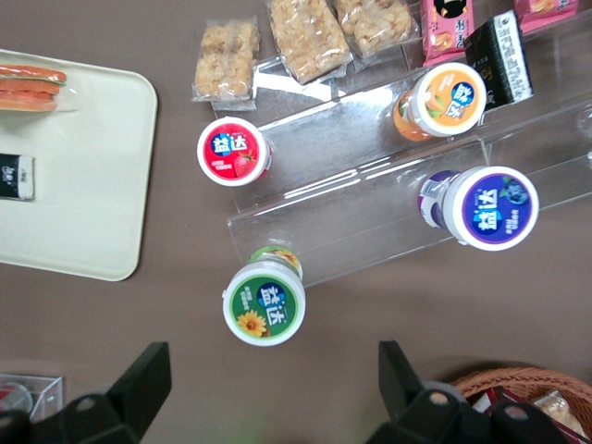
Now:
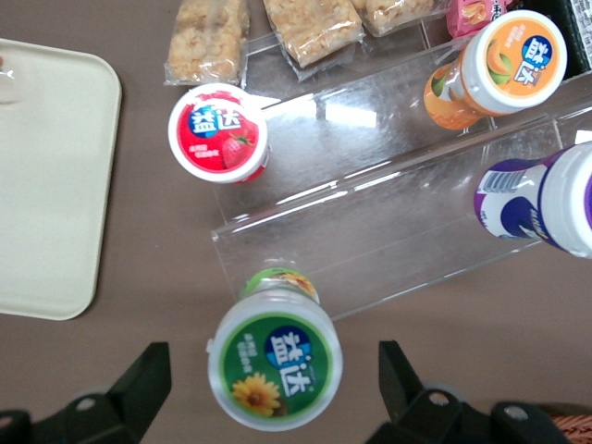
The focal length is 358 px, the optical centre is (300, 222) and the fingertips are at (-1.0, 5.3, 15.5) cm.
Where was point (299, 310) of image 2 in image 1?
[278, 273]
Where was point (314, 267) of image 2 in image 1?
[301, 246]
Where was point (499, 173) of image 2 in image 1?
[433, 182]
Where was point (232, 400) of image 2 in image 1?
[237, 326]
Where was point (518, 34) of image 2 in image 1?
[449, 81]
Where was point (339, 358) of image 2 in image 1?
[303, 303]
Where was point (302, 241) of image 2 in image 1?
[292, 227]
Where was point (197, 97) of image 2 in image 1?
[217, 127]
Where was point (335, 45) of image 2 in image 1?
[327, 67]
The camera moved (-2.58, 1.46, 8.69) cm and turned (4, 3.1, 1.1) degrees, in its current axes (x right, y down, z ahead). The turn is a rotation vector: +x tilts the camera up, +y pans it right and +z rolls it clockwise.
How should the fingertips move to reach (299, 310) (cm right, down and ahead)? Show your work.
In image 1: (278, 273)
Lens distortion: small
Corrected for the turn = (278, 273) rotated by (-4, -3.1, -1.1) degrees = (259, 300)
Parallax in x = 259 - 299 = -40 px
Pixels from centre = 259 - 300 = -41 px
Depth = (focal length * move right - pixels from centre * move ahead) / parallax = (358 * (-2.58) - (-41) * 8.69) / (-40) = (-923.64 - (-356.29)) / (-40) = -567.35 / (-40) = 14.2 cm
Right of the camera = (x - centre x) * depth / focal length = (299 - 300) * 14.2 / 358 = 0.0 cm
Down from the camera = (y - centre y) * depth / focal length = (310 - 222) * 14.2 / 358 = 3.5 cm
From the fingertips = (right, down, depth) - fingertips = (0.0, 3.5, 14.2) - (-1.0, 5.3, 15.5) = (1.0, -1.8, -1.3) cm
Is that point where the fingertips would close? no
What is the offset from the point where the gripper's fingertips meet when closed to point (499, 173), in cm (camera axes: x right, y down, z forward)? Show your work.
In image 1: (433, 182)
Lens distortion: small
Corrected for the turn = (433, 182) rotated by (-4, -3.1, -1.1) degrees = (410, 205)
Parallax in x = 410 - 499 = -89 px
Pixels from centre = 410 - 300 = 110 px
Depth = (focal length * move right - pixels from centre * move ahead) / parallax = (358 * (-2.58) - 110 * 8.69) / (-89) = (-923.64 - 955.9) / (-89) = -1879.54 / (-89) = 21.1 cm
Right of the camera: about 11.9 cm
Down from the camera: about -2.9 cm
From the fingertips = (right, down, depth) - fingertips = (11.9, -2.9, 21.1) - (-1.0, 5.3, 15.5) = (12.9, -8.2, 5.6) cm
Is that point where the fingertips would close? no
